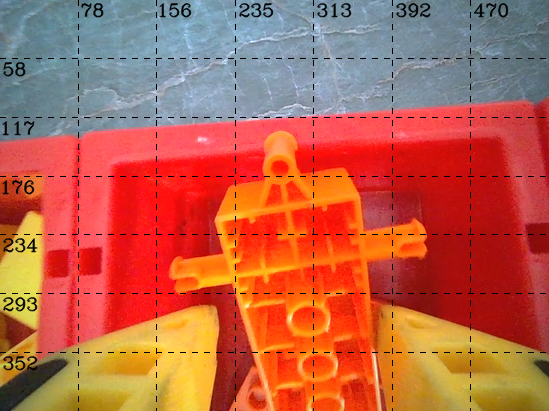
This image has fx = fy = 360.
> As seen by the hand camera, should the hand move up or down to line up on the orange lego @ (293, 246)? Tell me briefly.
Going by the hand-eye camera, the hand must shift toward the orange lego @ (293, 246) up.
